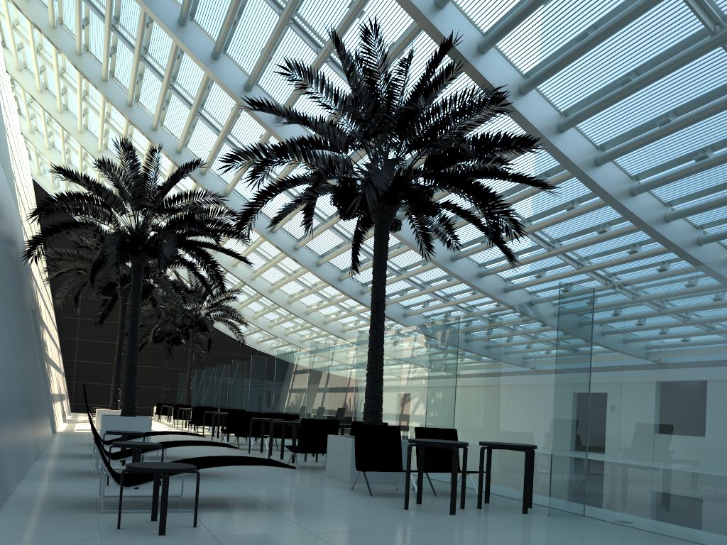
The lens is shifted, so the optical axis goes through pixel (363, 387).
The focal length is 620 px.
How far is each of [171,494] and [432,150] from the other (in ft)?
19.9

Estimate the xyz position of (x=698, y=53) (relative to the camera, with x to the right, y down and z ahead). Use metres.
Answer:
(4.48, -4.46, 8.26)

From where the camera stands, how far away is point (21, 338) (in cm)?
1067

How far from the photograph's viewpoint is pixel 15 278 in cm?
1159

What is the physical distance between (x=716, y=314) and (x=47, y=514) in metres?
6.32

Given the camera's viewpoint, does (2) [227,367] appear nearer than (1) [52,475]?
No

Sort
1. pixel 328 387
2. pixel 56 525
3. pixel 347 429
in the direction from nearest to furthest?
pixel 56 525 → pixel 347 429 → pixel 328 387

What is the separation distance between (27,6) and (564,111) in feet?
54.2

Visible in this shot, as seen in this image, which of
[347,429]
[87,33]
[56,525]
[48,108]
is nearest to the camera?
[56,525]

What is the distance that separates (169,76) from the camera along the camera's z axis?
16249 millimetres

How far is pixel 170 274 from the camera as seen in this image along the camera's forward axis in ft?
111

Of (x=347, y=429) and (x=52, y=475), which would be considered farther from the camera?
(x=347, y=429)

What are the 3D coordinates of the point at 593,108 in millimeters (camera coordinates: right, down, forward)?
(3696, -4473, 9929)

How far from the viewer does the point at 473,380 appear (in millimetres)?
9338

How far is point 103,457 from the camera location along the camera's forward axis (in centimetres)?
557

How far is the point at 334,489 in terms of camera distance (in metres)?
8.20

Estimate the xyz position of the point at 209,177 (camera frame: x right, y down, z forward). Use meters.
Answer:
(-5.05, -6.87, 20.25)

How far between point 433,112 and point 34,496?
7.75 meters

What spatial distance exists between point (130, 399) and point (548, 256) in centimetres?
1016

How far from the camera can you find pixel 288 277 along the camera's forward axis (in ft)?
81.3

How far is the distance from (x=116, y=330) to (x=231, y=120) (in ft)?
76.9

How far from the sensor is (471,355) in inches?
372
